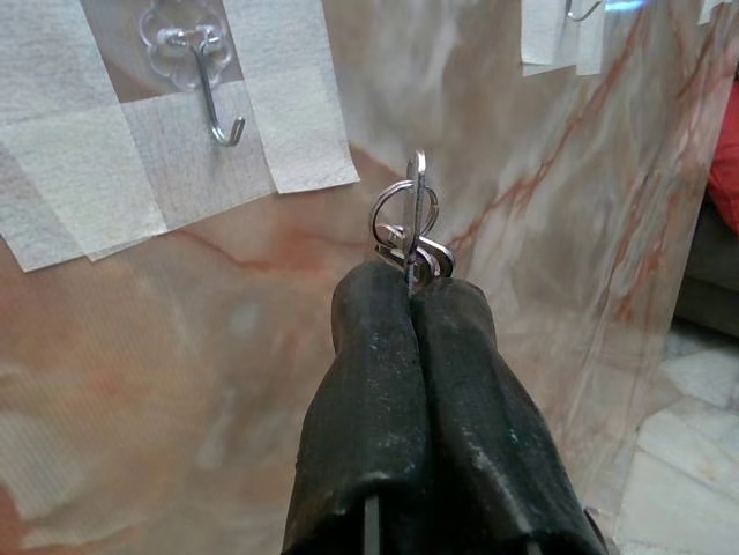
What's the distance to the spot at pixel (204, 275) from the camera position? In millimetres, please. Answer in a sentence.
I'd estimate 140 mm.
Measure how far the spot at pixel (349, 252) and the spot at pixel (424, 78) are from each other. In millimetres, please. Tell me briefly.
roughly 73 mm
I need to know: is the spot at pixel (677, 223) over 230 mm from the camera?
yes
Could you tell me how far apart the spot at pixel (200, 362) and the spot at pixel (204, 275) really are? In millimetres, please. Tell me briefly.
approx 29 mm
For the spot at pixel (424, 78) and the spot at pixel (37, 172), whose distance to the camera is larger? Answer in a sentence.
The spot at pixel (424, 78) is further away.
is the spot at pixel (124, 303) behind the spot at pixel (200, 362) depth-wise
no
